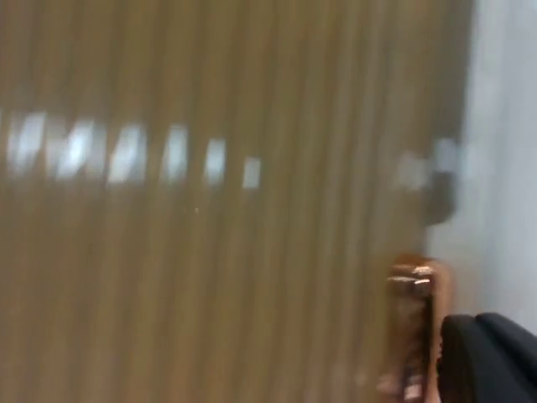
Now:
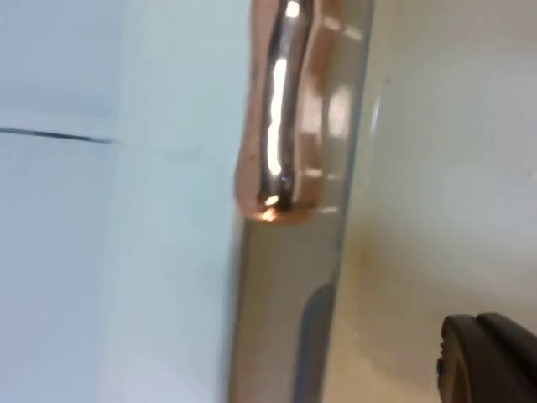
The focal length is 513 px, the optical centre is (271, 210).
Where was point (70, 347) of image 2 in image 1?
out of view
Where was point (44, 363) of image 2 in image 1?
out of view
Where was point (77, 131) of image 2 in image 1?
out of view
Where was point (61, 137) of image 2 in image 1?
out of view
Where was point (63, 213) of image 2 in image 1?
out of view
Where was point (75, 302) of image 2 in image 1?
out of view
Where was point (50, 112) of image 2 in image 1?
out of view
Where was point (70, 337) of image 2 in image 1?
out of view
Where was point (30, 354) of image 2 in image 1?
out of view
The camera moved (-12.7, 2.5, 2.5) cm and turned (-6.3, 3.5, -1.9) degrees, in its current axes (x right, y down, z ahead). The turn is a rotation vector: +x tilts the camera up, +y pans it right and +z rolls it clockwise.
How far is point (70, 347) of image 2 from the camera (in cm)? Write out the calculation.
Match in image 1: out of view, so can't triangulate
Estimated depth: about 41.0 cm
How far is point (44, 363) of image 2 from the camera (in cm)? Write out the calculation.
Match in image 1: out of view, so can't triangulate
Estimated depth: about 39.6 cm
